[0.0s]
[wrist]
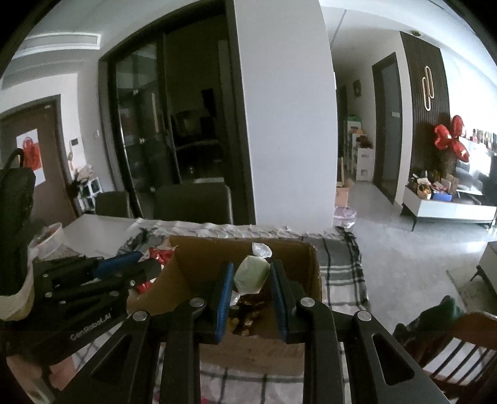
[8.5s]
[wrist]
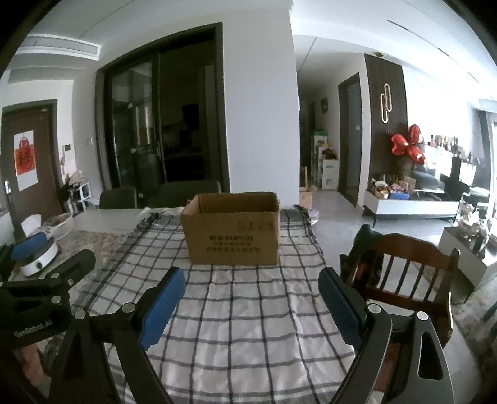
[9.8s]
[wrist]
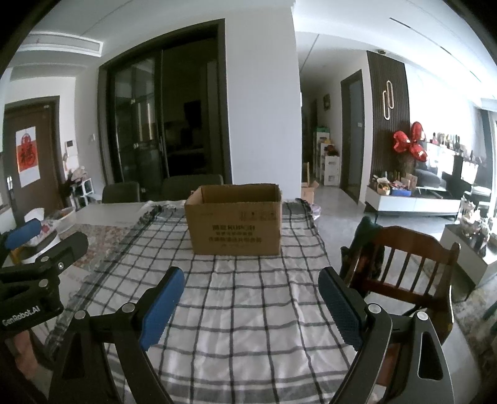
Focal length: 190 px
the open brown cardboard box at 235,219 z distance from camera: 0.444 m
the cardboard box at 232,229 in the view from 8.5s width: 0.228 m
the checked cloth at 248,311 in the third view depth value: 0.328 m
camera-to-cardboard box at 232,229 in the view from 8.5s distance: 0.435 m
